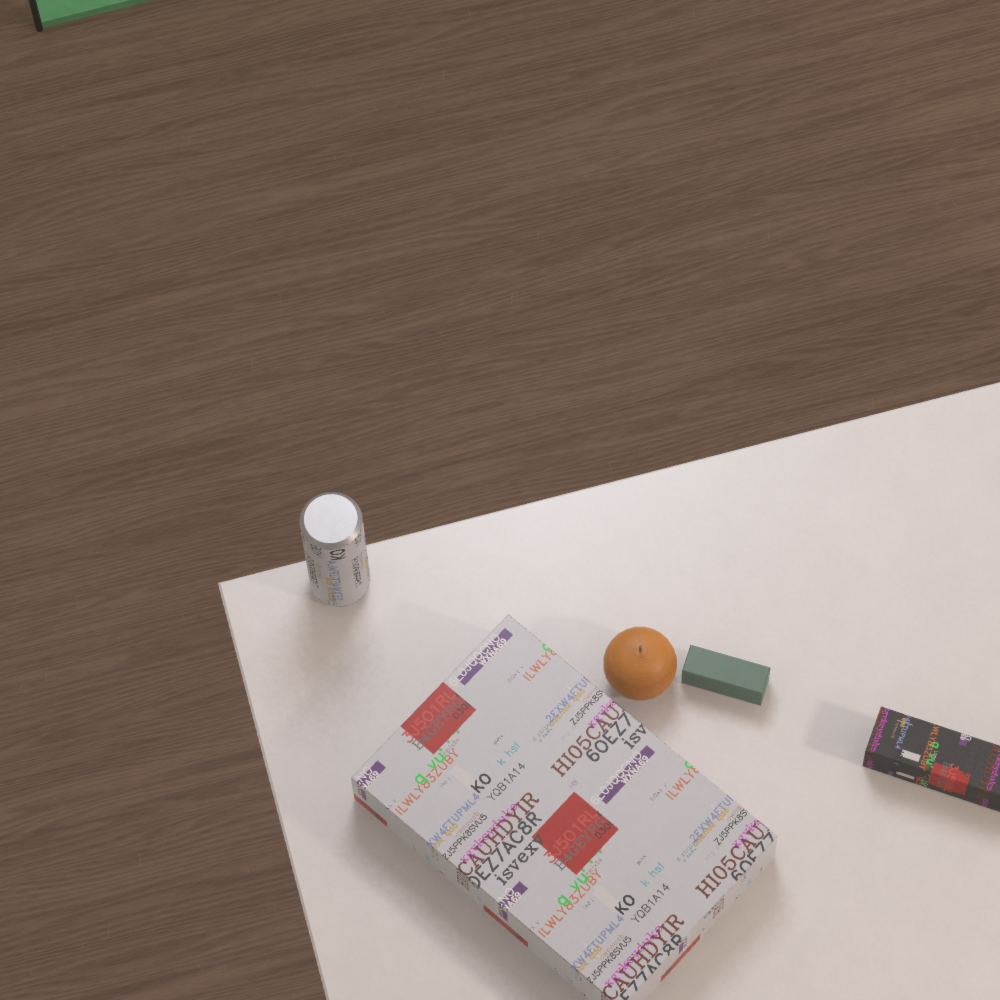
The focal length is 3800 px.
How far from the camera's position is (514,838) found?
3.157 meters

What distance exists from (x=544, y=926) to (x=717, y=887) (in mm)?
147

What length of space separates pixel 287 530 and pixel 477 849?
117.7 centimetres

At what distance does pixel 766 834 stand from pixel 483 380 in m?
1.291

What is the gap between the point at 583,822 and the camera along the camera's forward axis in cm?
316.2

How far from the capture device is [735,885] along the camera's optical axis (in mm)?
3146

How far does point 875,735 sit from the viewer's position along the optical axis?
3205 millimetres

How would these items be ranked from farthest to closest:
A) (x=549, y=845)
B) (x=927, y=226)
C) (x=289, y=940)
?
(x=927, y=226) → (x=289, y=940) → (x=549, y=845)

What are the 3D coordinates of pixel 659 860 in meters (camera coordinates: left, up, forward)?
(-0.132, -0.299, 3.147)

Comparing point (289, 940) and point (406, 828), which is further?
point (289, 940)

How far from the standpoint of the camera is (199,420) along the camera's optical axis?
4.340 meters

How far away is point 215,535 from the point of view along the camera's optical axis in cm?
428.1

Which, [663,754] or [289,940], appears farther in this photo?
[289,940]

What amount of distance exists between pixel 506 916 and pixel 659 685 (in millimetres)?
241

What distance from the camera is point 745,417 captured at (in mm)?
4326

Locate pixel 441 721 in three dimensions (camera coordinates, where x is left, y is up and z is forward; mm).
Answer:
(49, -187, 3201)

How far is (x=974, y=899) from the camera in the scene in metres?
3.184
